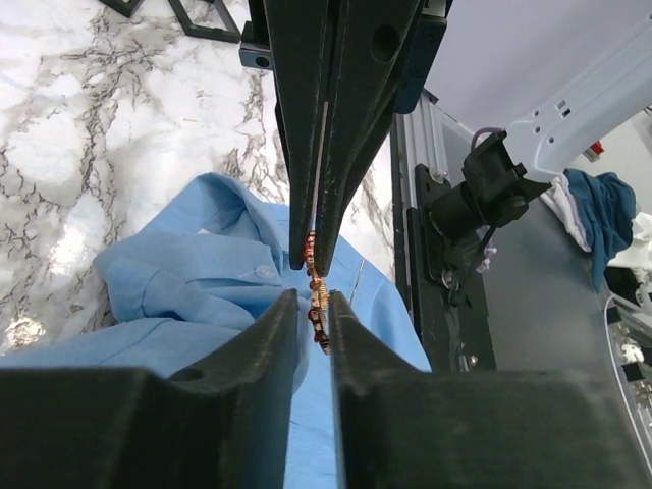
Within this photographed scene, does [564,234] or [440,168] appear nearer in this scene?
[440,168]

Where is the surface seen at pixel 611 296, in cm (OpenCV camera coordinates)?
(58.7, 9.9, 81.8)

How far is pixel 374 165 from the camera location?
527mm

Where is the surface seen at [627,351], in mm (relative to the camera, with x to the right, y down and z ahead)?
(551, 189, 728)

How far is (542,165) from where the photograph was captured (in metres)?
0.40

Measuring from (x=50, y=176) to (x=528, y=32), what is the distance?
2.277 feet

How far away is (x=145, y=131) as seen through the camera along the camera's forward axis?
1.103 feet

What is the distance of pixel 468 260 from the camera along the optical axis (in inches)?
21.01

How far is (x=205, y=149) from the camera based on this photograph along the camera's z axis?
0.37 meters

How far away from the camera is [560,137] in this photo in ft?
1.25

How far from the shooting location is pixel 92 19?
1.169ft

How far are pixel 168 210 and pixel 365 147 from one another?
202 millimetres

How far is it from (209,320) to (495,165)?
1.208 ft

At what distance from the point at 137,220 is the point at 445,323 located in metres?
0.34

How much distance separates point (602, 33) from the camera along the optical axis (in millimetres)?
630

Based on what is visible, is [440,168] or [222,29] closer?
[222,29]

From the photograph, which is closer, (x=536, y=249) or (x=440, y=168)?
(x=440, y=168)

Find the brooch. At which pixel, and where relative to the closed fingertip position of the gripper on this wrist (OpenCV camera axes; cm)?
(320,307), offset (0.3, 0.2, -0.8)
